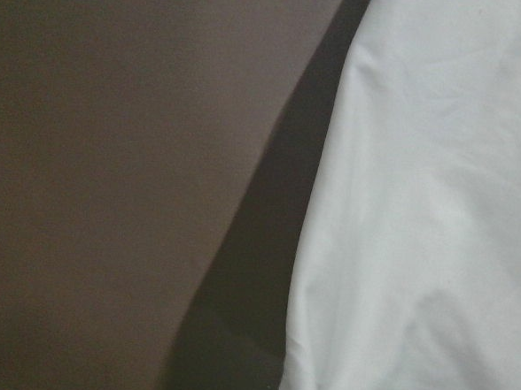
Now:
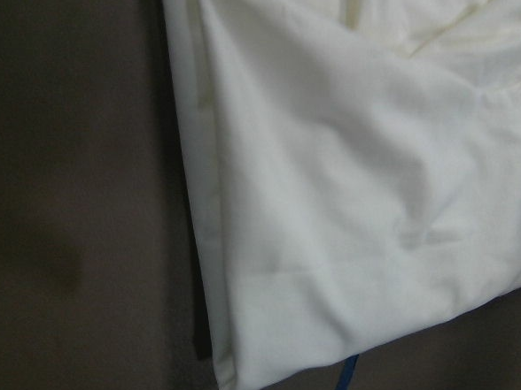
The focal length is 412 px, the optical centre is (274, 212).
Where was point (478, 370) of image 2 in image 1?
out of view
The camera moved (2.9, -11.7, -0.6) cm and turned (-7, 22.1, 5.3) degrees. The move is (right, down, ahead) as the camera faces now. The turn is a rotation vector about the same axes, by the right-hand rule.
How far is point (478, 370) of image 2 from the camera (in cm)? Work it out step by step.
Match in image 1: out of view, so can't triangulate
Depth: about 34.0 cm
